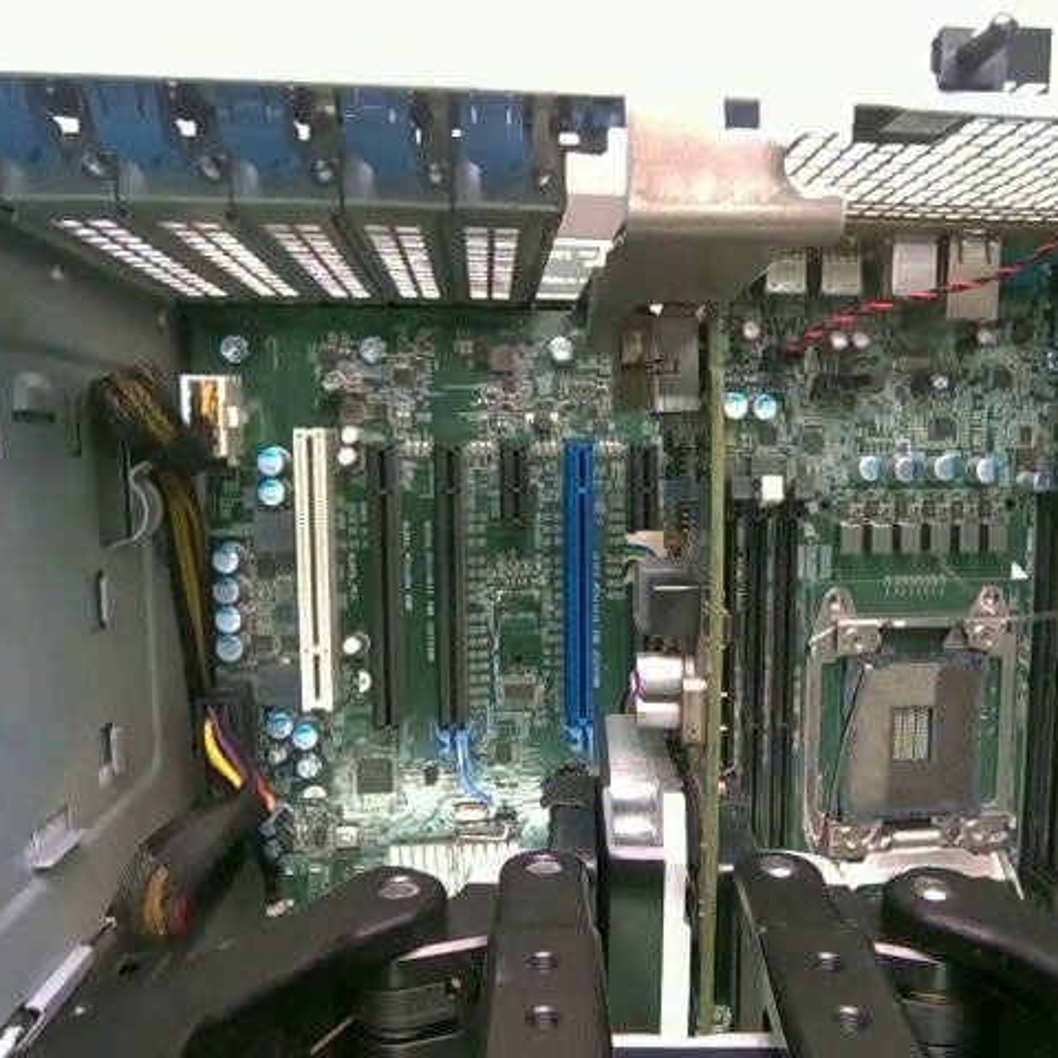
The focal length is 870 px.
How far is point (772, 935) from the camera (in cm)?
9.1
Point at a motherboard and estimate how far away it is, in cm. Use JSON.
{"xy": [457, 508], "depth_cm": 27.2}
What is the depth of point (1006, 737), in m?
0.304
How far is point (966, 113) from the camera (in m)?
0.134
